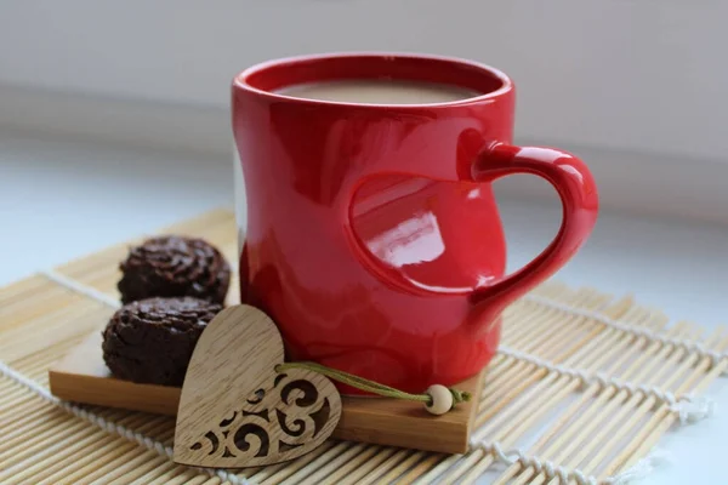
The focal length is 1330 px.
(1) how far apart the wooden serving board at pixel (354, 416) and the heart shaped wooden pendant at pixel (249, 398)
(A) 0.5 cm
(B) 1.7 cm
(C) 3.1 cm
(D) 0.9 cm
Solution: C
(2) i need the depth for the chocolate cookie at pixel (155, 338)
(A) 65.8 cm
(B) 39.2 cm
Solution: B
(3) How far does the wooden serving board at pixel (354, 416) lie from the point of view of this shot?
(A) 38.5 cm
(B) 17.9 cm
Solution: A
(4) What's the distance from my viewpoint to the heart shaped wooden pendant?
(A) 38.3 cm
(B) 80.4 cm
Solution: A
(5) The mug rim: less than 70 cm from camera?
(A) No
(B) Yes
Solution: B
